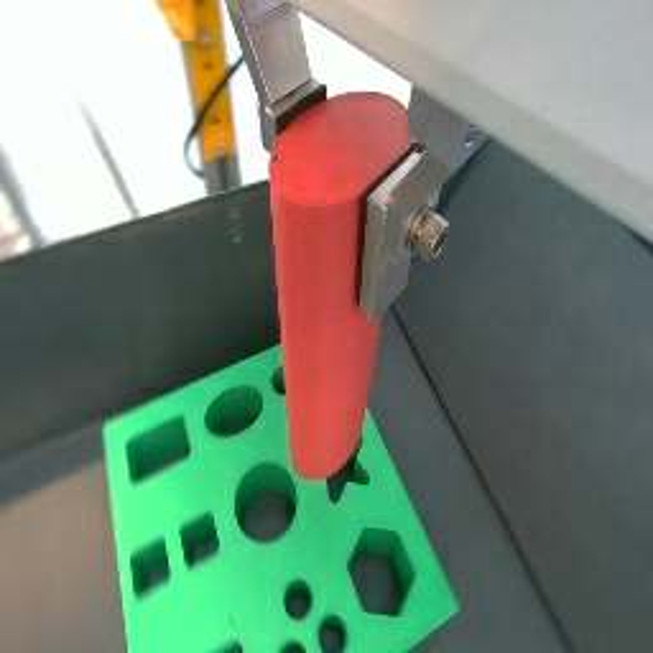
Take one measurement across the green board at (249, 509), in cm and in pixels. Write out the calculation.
Actual span ~ 23.9 cm
Opposite edges: (116, 524), (405, 492)
Apparent span = sqrt((405 - 116)**2 + (524 - 492)**2) = 291 px
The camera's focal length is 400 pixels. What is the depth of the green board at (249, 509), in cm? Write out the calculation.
Depth = focal length * actual span / apparent span = 400 * 23.9 / 291 = 32.9 cm
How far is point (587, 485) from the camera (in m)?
0.34
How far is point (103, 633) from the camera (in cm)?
32.5
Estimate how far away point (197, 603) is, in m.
0.29
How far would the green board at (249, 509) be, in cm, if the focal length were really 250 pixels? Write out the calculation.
Depth = focal length * actual span / apparent span = 250 * 23.9 / 291 = 20.5 cm
